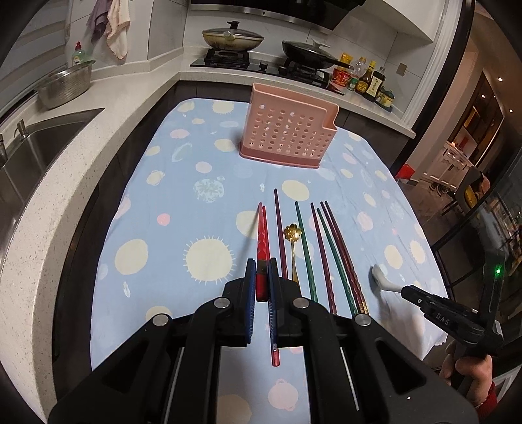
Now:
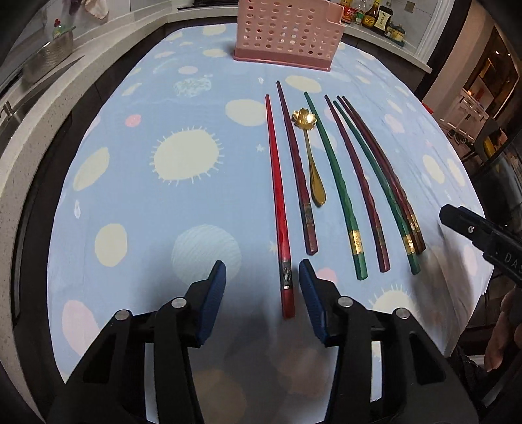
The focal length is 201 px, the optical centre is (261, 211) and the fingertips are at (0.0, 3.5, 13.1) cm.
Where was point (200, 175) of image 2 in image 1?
[221, 279]
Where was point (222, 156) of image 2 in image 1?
[235, 265]
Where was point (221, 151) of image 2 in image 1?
[234, 261]
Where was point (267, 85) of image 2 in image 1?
[267, 193]
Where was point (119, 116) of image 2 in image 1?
[150, 210]
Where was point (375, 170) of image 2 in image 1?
[339, 271]
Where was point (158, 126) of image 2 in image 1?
[184, 229]
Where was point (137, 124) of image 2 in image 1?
[167, 223]
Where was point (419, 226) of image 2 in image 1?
[367, 308]
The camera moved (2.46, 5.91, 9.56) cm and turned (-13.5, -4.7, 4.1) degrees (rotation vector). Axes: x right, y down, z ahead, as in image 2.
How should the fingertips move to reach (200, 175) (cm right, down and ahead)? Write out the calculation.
Same point in image 1: (221, 279)
Lens distortion: too large to triangulate
Estimated depth ≈ 16.0 cm
Right of the camera ≈ -5.1 cm
Down from the camera ≈ -3.0 cm
From the fingertips = (right, down, depth) - fingertips = (-5.1, -3.0, 16.0) - (0.0, 3.5, 13.1) = (-5.1, -6.5, 2.9) cm
Would the fingertips close on that exact spot? no
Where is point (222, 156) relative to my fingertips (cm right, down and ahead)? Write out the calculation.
Same point in image 1: (235, 265)
Lens distortion: too large to triangulate
Estimated depth ≈ 17.1 cm
Right of the camera ≈ -3.4 cm
Down from the camera ≈ -4.9 cm
From the fingertips = (right, down, depth) - fingertips = (-3.4, -4.9, 17.1) - (0.0, 3.5, 13.1) = (-3.4, -8.4, 4.0) cm
Would the fingertips close on that exact spot? no
